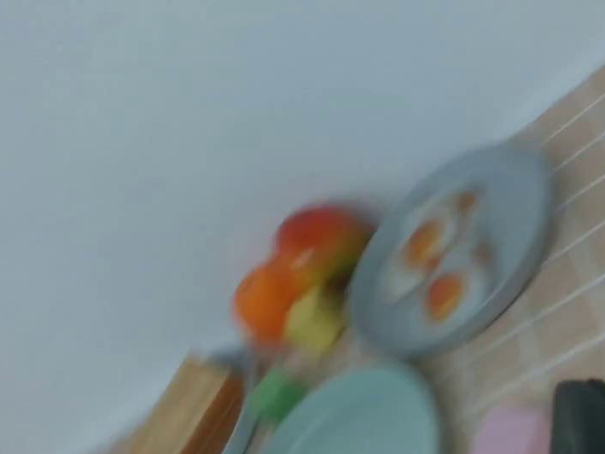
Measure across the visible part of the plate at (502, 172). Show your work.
Physical size ≈ 17.8 cm
Opposite edges: (365, 342), (546, 161)
Apparent size = √((546 − 365)² + (342 − 161)²) = 256 px
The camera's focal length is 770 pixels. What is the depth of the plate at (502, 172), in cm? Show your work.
Distance = focal length × physical size ÷ apparent size = 770 × 17.8 ÷ 256 = 53.5 cm
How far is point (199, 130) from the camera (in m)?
0.611
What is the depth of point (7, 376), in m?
0.803
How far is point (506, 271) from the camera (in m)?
0.487
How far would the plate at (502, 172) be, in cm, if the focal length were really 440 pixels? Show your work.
Distance = focal length × physical size ÷ apparent size = 440 × 17.8 ÷ 256 = 30.6 cm
